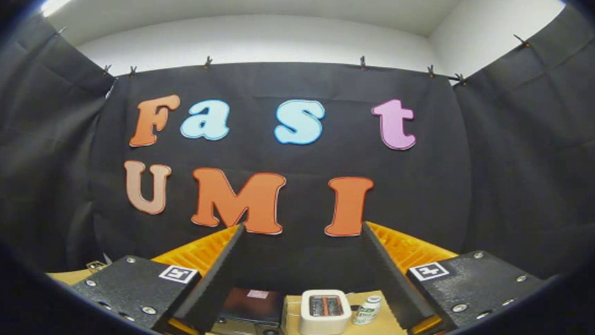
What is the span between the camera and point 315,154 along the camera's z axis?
90.7 centimetres

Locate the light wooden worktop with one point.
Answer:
(382, 333)

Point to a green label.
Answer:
[368,310]

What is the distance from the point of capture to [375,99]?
985 mm

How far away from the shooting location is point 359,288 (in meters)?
0.79

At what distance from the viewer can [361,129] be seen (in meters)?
0.94

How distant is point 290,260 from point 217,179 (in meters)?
0.47

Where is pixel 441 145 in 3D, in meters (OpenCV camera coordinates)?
(0.689, -0.108, 0.936)

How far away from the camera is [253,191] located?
0.87 m

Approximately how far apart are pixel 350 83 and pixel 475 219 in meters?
0.99

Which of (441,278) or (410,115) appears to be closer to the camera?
(441,278)

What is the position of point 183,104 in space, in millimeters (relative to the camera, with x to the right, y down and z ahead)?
(-550, -331, 960)

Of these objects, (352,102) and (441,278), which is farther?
(352,102)

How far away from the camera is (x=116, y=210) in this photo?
0.84 metres

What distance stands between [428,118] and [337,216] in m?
0.71

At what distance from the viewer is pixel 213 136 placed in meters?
0.92

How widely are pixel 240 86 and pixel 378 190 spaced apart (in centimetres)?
80.7

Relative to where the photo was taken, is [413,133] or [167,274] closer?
[167,274]

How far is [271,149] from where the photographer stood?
0.91 m
